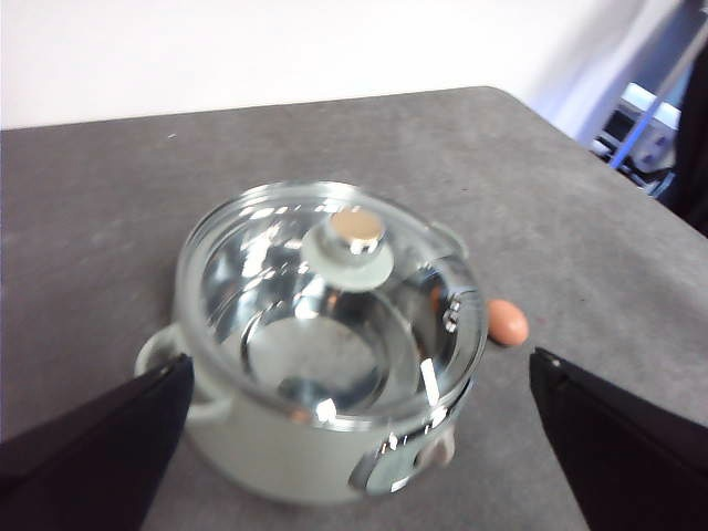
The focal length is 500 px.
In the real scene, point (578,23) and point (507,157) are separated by 48.3cm, point to point.
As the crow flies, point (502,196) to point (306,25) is 40.0cm.
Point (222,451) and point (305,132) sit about 55.4cm from each other.
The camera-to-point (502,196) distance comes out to 80.2cm.
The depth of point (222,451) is 36.4cm.
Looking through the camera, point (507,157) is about 89.8cm away.
